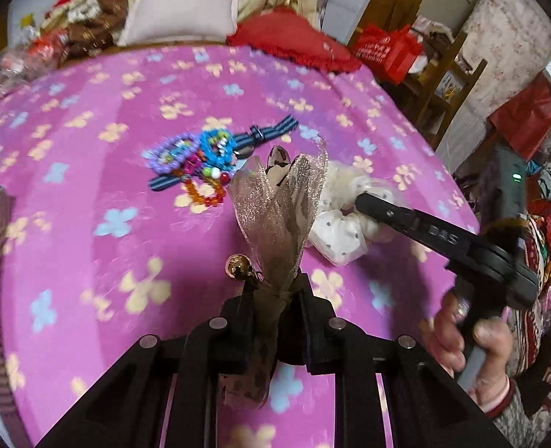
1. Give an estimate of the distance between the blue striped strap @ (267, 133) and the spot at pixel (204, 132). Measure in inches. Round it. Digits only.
3
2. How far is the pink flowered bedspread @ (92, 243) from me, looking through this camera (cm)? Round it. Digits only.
16
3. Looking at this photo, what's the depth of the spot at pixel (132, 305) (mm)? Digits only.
154
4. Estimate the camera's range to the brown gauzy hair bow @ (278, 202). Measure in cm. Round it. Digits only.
9
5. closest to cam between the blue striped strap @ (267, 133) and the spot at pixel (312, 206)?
spot at pixel (312, 206)
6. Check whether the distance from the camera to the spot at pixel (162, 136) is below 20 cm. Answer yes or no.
No.
